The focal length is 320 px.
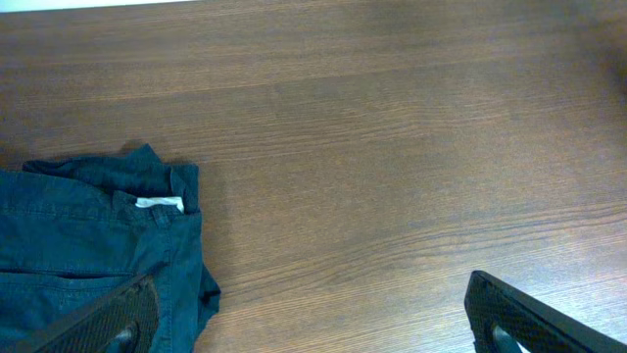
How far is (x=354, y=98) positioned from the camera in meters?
0.45

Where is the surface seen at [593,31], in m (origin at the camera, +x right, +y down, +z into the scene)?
(0.469, -0.244, 0.531)

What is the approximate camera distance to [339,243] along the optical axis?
39.3 centimetres

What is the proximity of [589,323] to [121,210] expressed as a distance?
1.895 feet

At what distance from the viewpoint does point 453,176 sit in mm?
434

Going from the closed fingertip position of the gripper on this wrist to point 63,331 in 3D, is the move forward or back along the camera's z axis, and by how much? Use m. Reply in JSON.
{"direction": "back", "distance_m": 0.033}

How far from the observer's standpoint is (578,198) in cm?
44.8

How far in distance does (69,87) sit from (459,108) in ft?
1.74

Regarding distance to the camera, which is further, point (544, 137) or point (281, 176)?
point (544, 137)

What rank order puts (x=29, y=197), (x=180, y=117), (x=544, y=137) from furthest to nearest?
(x=544, y=137) > (x=180, y=117) > (x=29, y=197)

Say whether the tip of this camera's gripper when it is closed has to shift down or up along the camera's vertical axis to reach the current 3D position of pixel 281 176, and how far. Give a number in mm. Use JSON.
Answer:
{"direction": "up", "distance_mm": 34}

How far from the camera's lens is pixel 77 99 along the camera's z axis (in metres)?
0.40

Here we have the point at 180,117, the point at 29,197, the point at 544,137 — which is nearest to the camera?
the point at 29,197

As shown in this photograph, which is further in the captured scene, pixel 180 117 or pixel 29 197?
pixel 180 117

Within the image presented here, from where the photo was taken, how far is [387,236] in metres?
0.40

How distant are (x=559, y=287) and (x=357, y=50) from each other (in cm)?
42.4

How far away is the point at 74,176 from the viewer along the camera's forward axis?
35.1 cm

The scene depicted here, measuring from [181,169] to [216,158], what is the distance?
44mm

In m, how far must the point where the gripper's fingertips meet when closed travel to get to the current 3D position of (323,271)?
0.30

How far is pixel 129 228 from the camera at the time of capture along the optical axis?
332mm

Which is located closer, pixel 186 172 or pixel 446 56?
pixel 186 172

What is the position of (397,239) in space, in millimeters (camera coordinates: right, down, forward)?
(105, 79, 403)

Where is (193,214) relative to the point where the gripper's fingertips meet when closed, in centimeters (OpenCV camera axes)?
(-12.9, 0.6, 24.6)

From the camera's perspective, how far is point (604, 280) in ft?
1.38

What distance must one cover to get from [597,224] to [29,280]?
68.7 centimetres

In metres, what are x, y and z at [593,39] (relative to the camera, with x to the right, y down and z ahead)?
(0.466, -0.230, 0.526)

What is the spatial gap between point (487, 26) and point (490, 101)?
0.440ft
